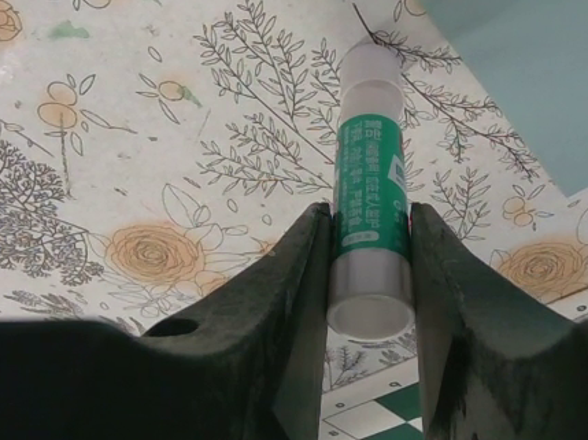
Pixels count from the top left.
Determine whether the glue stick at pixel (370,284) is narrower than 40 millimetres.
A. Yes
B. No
A

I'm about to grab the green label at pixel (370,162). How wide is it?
17 millimetres

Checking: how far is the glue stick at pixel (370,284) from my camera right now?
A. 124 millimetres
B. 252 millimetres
A

